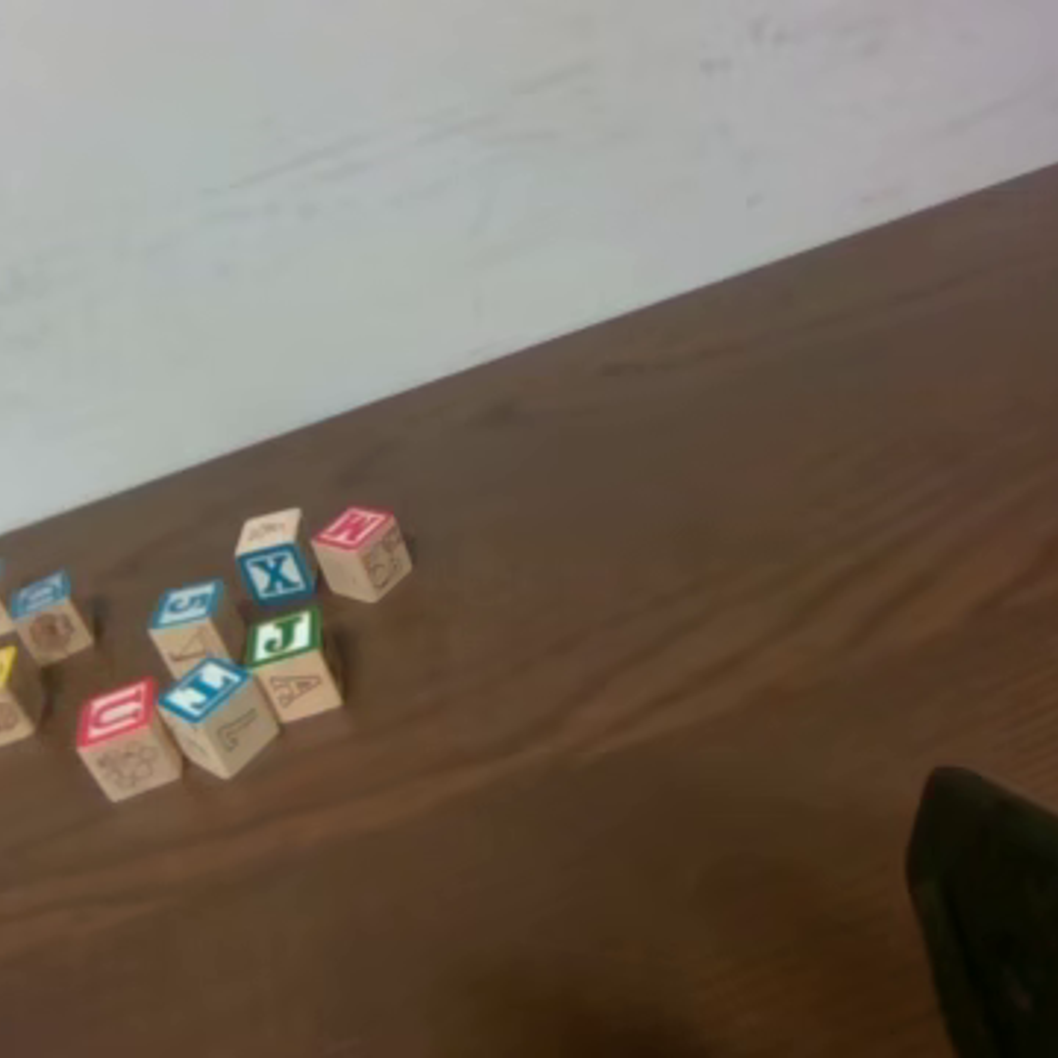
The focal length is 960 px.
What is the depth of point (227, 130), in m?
0.53
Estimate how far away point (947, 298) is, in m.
0.51
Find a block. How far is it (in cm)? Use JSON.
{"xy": [218, 715], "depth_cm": 35.4}
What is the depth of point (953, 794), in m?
0.09
